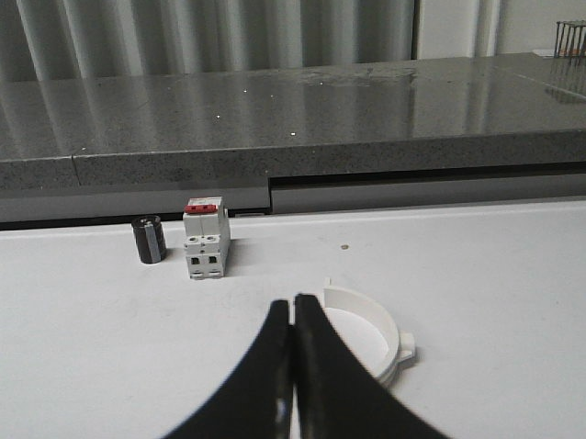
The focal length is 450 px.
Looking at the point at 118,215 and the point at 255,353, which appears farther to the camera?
the point at 118,215

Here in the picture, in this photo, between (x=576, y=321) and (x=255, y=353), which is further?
(x=576, y=321)

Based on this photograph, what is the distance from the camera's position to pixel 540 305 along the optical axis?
403mm

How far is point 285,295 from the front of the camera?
43.7cm

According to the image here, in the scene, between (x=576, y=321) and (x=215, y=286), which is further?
(x=215, y=286)

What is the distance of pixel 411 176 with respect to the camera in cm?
57.9

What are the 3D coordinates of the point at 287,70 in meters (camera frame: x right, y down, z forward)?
(-0.011, -0.338, 1.018)

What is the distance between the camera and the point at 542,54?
101.1 centimetres

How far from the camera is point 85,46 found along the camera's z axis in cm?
102.1

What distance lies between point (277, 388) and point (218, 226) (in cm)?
39.4

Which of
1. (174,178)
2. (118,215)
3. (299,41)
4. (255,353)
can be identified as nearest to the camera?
(255,353)

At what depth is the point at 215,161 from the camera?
0.547m

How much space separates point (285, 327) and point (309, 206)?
0.490 meters

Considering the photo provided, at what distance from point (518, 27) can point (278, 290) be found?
952 mm

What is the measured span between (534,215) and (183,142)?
17.22 inches

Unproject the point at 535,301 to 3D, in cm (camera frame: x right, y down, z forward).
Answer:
(21.5, 7.3, 40.8)

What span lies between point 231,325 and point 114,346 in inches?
3.91

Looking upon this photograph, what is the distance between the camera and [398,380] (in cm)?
33.8

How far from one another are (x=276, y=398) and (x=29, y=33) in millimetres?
1185

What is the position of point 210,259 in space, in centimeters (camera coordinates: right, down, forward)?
(-8.3, 4.0, 45.9)

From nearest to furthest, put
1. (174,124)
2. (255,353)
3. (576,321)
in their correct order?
(255,353)
(576,321)
(174,124)

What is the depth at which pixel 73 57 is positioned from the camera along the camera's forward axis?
104.4 centimetres

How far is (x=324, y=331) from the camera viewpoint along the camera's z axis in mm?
94
